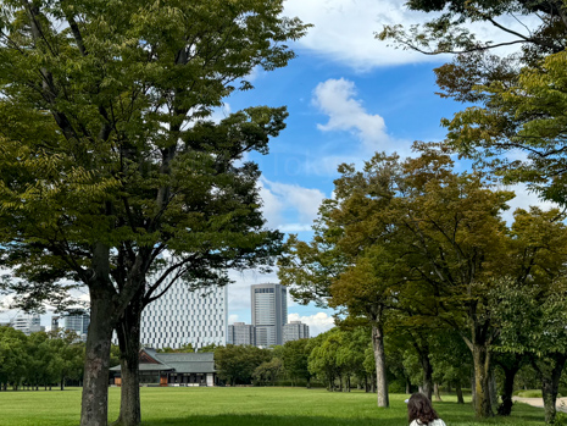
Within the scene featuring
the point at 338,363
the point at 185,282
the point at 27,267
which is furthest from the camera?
the point at 338,363

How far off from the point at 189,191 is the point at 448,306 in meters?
15.4

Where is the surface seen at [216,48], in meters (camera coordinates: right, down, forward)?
(-1.57, -3.81, 16.26)

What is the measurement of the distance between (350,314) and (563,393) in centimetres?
3659

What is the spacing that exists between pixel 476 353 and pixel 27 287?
1784cm

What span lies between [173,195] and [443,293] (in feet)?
52.3

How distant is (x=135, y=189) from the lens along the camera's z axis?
635 inches

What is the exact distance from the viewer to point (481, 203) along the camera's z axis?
27414 mm

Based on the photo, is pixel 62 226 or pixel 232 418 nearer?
pixel 62 226

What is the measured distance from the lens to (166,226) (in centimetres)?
1607

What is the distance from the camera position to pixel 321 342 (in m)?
77.1

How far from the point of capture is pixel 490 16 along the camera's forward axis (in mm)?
18654

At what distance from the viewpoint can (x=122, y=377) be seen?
76.5 ft

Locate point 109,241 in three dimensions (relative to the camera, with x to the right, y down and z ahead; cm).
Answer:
(-364, 57, 1468)

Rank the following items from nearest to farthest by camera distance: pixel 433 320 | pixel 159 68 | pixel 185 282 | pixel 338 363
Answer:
pixel 159 68
pixel 185 282
pixel 433 320
pixel 338 363

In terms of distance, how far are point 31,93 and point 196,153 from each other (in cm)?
413

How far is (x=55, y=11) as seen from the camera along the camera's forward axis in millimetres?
14417

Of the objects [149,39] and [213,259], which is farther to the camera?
[213,259]

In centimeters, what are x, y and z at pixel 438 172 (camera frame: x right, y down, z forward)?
(602, -163, 2878)

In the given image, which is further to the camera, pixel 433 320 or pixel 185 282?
pixel 433 320

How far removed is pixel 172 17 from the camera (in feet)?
45.8

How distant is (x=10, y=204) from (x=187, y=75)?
4803 millimetres

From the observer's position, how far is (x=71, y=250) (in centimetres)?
1899
